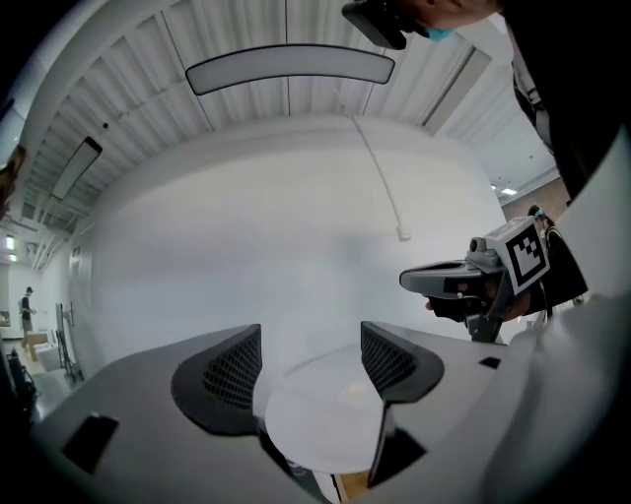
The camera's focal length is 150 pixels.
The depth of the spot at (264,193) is 82.6 cm.
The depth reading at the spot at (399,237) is 80.3 cm.
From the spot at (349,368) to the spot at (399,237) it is 79.3 cm.
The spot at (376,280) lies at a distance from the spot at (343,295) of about 19.8 cm.
